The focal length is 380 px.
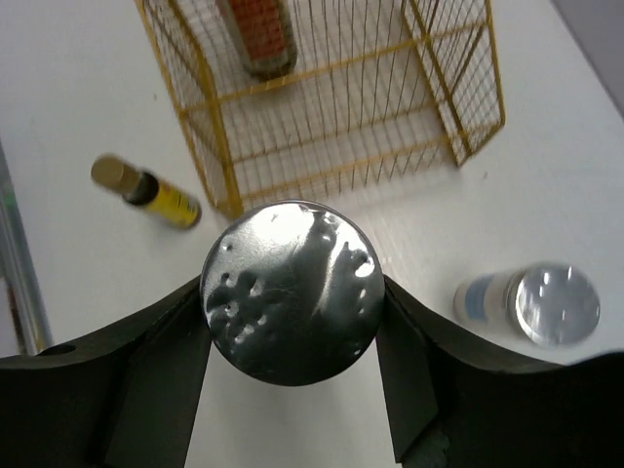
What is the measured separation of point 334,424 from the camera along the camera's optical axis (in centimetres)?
39.9

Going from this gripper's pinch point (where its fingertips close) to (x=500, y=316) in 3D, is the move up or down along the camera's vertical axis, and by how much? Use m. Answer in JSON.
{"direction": "down", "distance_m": 0.041}

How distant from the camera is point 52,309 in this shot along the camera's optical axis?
444mm

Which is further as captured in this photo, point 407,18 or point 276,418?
point 407,18

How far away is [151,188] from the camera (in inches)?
13.41

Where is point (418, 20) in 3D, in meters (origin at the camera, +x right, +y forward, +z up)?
(0.119, 0.423, 0.245)

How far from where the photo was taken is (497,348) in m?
0.08

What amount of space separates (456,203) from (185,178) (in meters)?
0.32

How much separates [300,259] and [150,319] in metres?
0.05

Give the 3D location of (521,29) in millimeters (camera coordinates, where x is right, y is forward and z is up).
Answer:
(249, 450, 250)

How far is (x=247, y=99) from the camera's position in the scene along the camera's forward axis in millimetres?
459

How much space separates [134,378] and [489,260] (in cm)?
40.5

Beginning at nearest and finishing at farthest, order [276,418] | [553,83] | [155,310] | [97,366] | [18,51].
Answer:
[97,366] → [155,310] → [276,418] → [553,83] → [18,51]

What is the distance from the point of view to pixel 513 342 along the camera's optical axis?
1.289ft

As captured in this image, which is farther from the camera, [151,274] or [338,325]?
[151,274]

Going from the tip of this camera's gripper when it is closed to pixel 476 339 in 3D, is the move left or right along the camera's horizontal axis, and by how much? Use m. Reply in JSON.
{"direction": "right", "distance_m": 0.043}

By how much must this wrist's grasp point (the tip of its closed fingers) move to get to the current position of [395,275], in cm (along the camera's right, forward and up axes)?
(9.7, 26.9, -2.2)

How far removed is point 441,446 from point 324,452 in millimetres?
369

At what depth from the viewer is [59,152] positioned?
0.48 metres

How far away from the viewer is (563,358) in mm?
390

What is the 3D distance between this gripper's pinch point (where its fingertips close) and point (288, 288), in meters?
0.03

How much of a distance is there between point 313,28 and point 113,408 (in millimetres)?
492

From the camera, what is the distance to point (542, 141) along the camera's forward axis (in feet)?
1.40

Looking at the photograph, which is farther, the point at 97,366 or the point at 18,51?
the point at 18,51

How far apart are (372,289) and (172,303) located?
6.0cm

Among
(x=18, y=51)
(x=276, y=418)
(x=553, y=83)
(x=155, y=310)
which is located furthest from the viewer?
(x=18, y=51)

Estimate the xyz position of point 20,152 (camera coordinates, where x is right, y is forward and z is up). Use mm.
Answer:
(-371, 480, 111)
